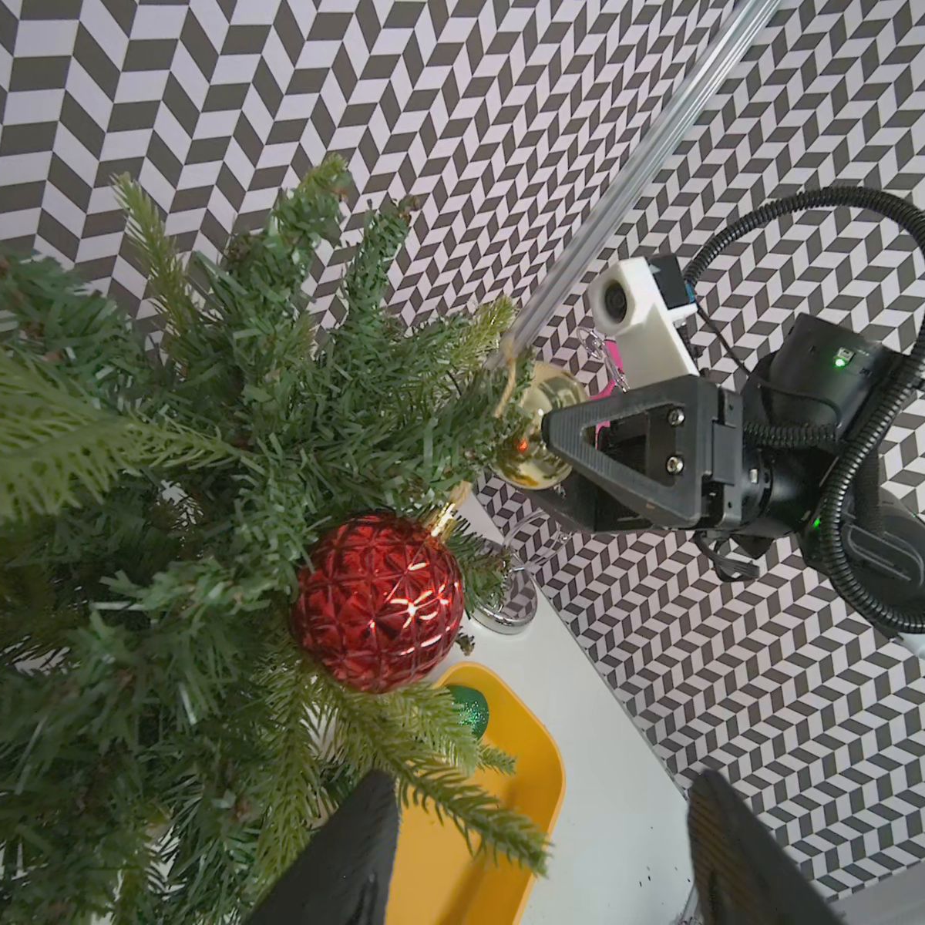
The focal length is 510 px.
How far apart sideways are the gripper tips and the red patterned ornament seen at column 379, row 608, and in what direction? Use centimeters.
4 cm to the left

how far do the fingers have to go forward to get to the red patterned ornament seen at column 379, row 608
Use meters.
0.06 m

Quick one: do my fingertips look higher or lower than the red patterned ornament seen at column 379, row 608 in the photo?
lower

